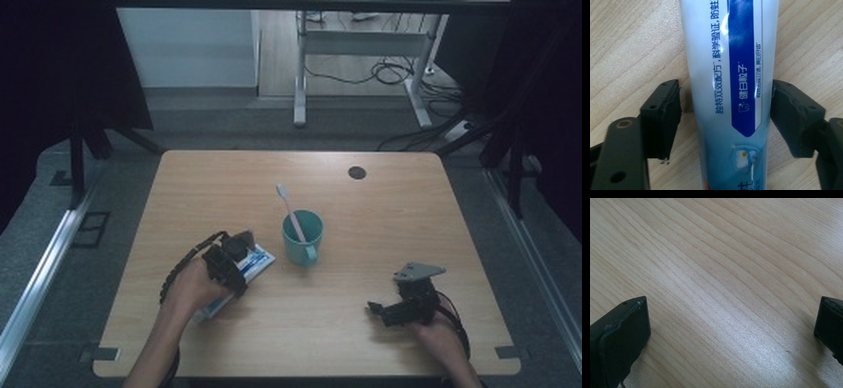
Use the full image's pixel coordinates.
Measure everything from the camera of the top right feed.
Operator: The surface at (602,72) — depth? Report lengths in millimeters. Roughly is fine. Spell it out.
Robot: One hundred one millimetres.
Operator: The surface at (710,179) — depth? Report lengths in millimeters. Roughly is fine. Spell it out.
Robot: Eighty-five millimetres.
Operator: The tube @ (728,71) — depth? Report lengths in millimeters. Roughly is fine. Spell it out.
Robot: Seventy-five millimetres.
